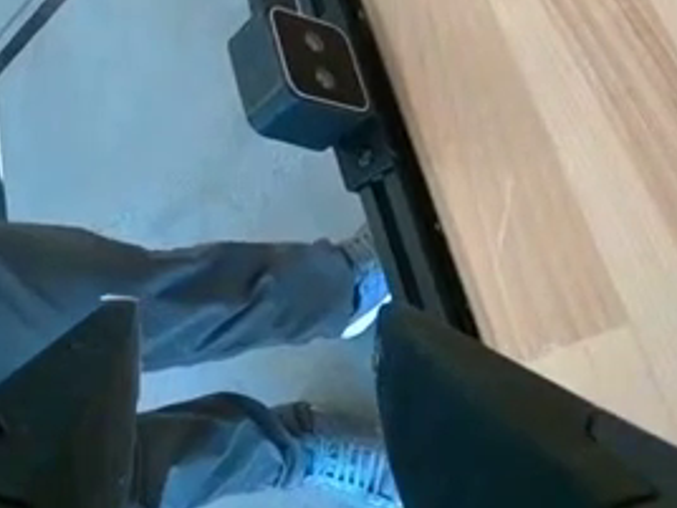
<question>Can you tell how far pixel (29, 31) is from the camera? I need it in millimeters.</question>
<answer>It's 2180 millimeters away.</answer>
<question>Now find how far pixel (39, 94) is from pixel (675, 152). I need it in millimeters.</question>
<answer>Roughly 2087 millimeters.</answer>
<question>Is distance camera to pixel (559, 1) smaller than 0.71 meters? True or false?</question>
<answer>true</answer>
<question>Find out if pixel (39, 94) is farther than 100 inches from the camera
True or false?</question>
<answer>false</answer>
